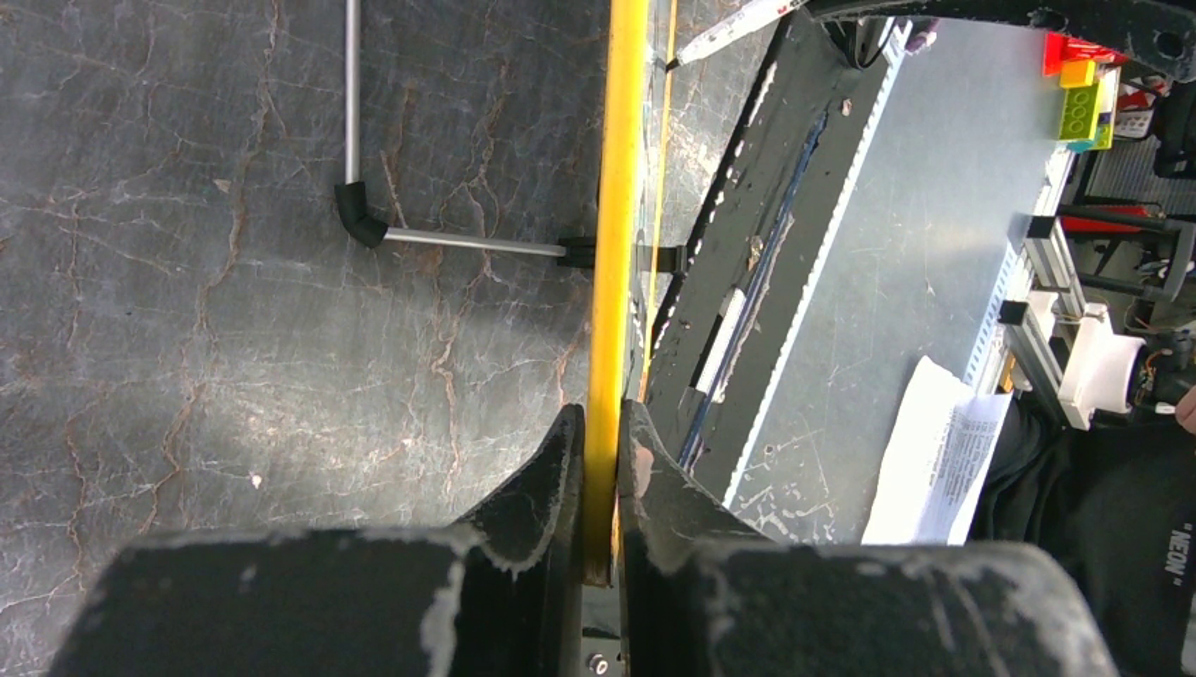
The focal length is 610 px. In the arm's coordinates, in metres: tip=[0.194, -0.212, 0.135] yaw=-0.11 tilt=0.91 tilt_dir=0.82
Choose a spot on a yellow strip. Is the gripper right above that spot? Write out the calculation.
Yellow strip: at (621, 184)
Going straight down, the gripper lands at: (405, 334)
Offset right in the image ≈ -0.023 m (as if seen from straight overhead; perspective puts the point's pixel right of the landing spot)
Offset up in the image ≈ 0.053 m
Image right, in the arm's axes = (cos(yaw), sin(yaw)) = (cos(-0.11), sin(-0.11)) = (0.994, -0.110)
Image up, in the arm's axes = (-sin(yaw), cos(yaw)) = (0.110, 0.994)
Move = offset right · image right + offset up · image up = -0.023 · (0.994, -0.110) + 0.053 · (0.110, 0.994) = (-0.017, 0.055) m
Target = tip + move = (0.194, -0.212) + (-0.017, 0.055) = (0.177, -0.157) m
Length of the move = √((-0.017)² + 0.055²) = 0.058 m
Lined up (within 0.02 m)? 0.058 ≥ 0.02, so no
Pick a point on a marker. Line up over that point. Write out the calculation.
Marker: at (715, 38)
Going straight down, the gripper lands at: (405, 334)
Offset right in the image ≈ 0.099 m
Offset up in the image ≈ 0.114 m
Image right, in the arm's axes = (cos(yaw), sin(yaw)) = (cos(-0.11), sin(-0.11)) = (0.994, -0.110)
Image up, in the arm's axes = (-sin(yaw), cos(yaw)) = (0.110, 0.994)
Move = offset right · image right + offset up · image up = 0.099 · (0.994, -0.110) + 0.114 · (0.110, 0.994) = (0.111, 0.102) m
Target = tip + move = (0.194, -0.212) + (0.111, 0.102) = (0.305, -0.110) m
Length of the move = √(0.111² + 0.102²) = 0.151 m
Lined up to begin with (within 0.02 m)? 0.151 ≥ 0.02, so no
